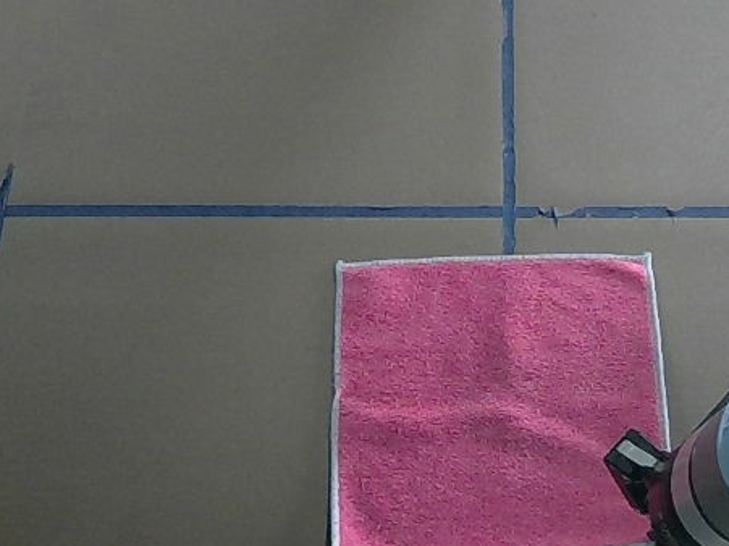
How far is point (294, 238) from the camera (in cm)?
88.9
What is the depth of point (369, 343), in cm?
85.4
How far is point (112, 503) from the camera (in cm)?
81.2
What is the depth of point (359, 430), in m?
0.831
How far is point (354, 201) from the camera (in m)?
0.899
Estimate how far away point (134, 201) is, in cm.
89.6
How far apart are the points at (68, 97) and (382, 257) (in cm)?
30.3
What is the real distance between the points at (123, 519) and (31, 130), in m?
0.341
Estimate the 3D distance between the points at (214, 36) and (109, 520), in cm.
41.5
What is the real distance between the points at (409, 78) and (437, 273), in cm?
18.3
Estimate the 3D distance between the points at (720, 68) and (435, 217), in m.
0.272
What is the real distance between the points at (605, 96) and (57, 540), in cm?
54.4
